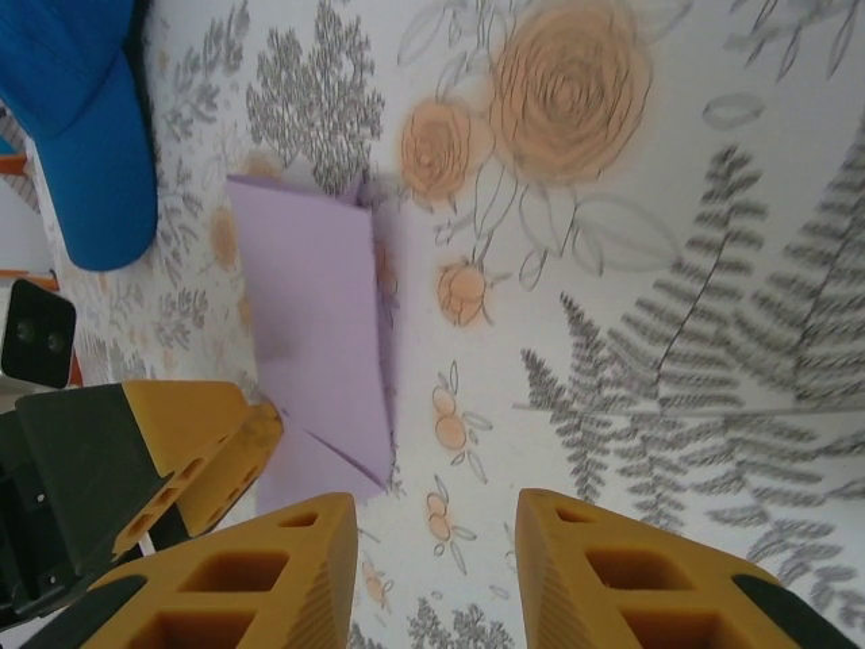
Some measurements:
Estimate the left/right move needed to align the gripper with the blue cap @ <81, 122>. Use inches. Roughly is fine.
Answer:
left by 8
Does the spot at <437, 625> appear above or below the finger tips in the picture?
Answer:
below
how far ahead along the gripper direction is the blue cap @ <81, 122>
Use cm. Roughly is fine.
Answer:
24
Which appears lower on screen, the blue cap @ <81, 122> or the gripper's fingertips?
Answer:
the gripper's fingertips
